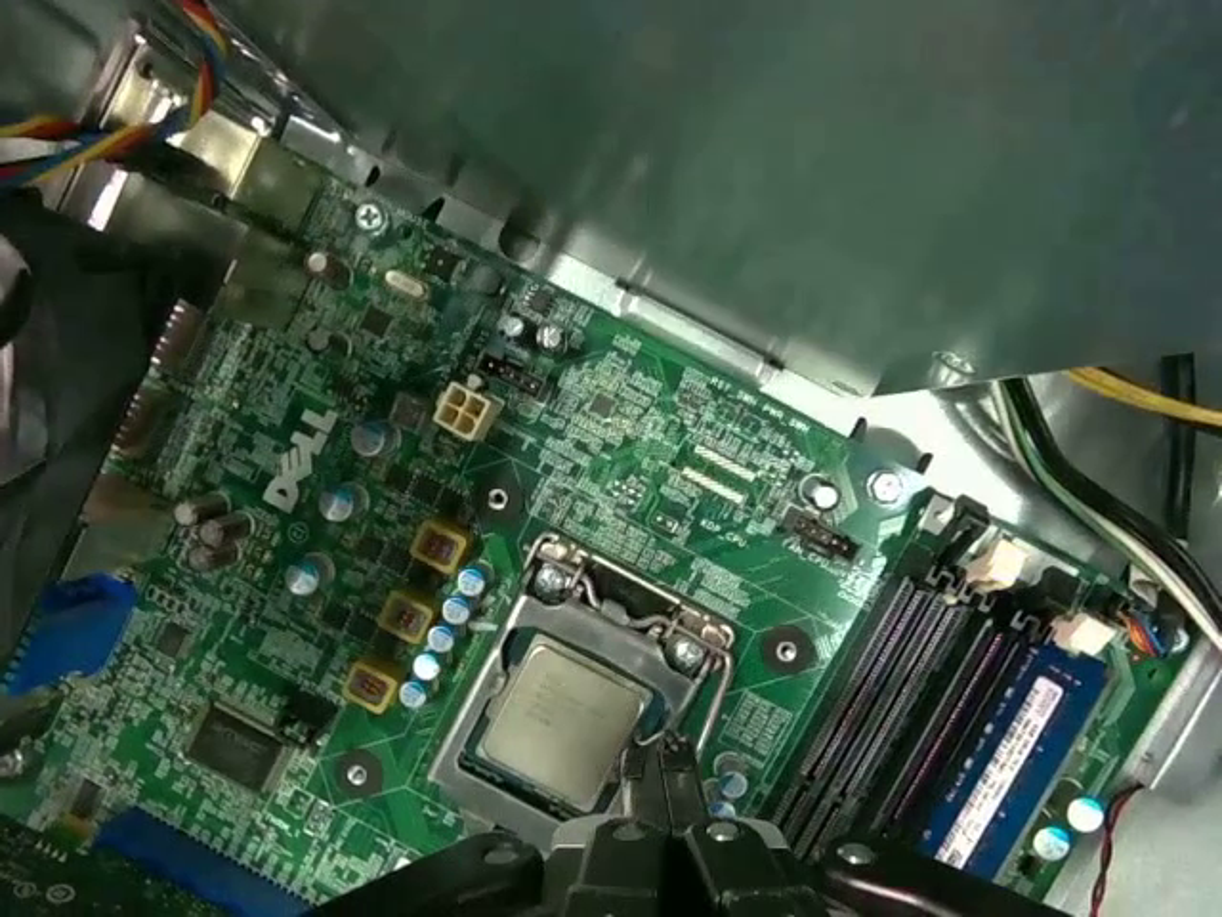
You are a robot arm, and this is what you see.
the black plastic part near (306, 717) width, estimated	0.5 in
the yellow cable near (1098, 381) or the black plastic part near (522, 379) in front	The yellow cable
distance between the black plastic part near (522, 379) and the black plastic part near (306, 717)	3.8 in
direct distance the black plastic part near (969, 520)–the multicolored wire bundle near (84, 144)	7.0 in
